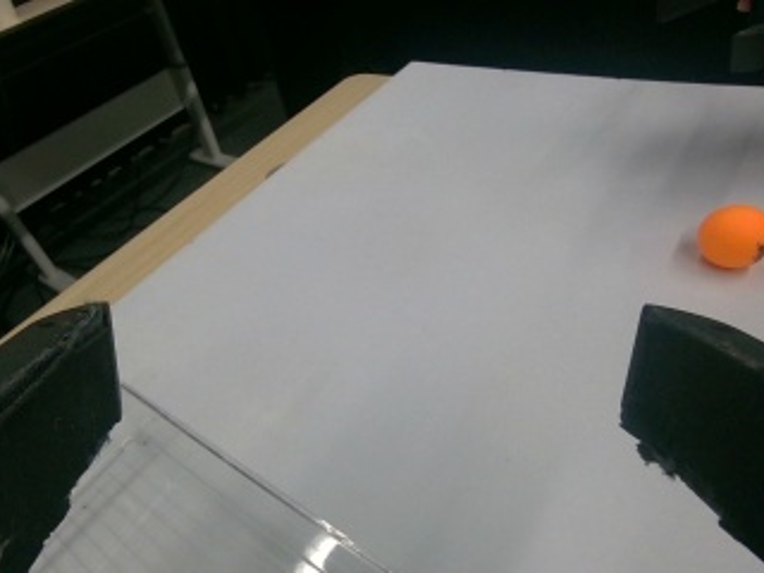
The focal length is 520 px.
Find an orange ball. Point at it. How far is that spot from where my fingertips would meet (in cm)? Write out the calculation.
Where the fingertips would meet: pixel (371, 316), depth: about 11.2 cm
Orange ball: pixel (736, 232), depth: about 31.6 cm
Ahead = object depth - fingertip depth = 31.6 - 11.2 = 20.4 cm
Right of the fingertips: about 24.5 cm
Down from the fingertips: about -3.9 cm
Straight-line distance = sqrt(ahead^2 + right^2 + down^2) = sqrt(20.4^2 + 24.5^2 + (-3.9)^2) = 32.1 cm
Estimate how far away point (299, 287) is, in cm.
40.5
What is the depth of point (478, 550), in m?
0.246
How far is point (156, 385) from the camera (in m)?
0.361
